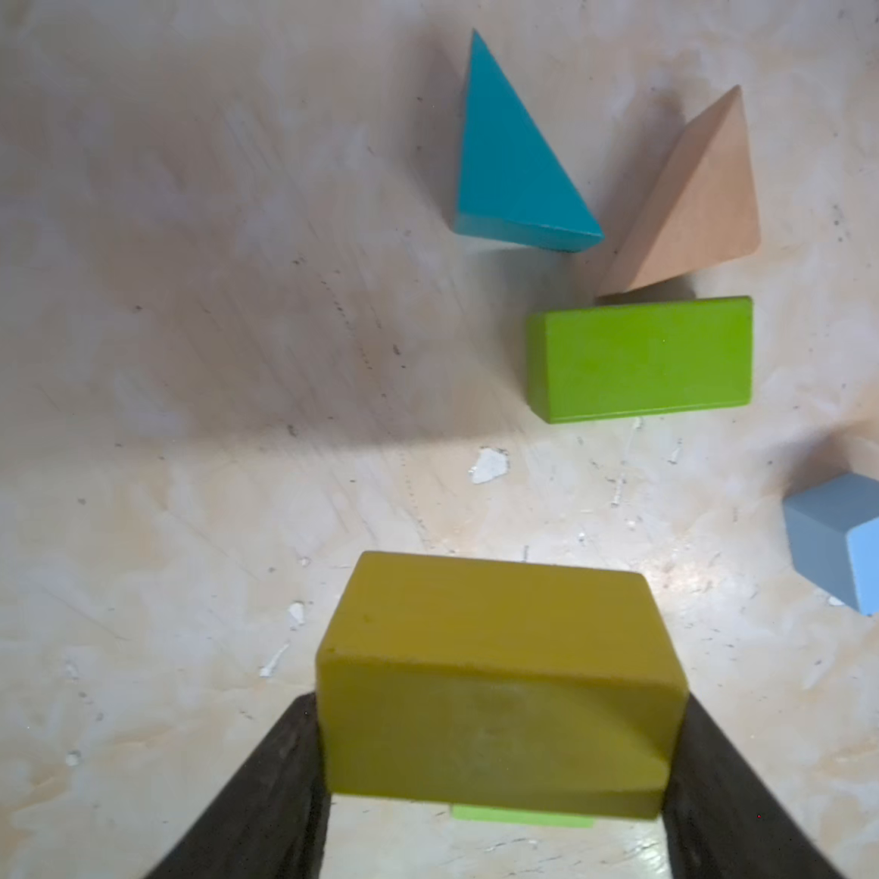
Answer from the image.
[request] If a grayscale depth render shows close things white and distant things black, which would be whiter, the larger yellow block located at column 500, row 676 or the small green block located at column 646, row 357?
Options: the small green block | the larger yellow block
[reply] the larger yellow block
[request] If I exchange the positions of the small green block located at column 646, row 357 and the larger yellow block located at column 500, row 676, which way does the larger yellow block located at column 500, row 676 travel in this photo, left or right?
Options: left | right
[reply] right
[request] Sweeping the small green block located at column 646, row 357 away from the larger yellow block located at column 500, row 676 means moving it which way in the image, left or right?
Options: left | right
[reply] right
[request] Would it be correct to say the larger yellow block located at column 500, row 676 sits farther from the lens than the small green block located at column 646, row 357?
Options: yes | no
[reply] no
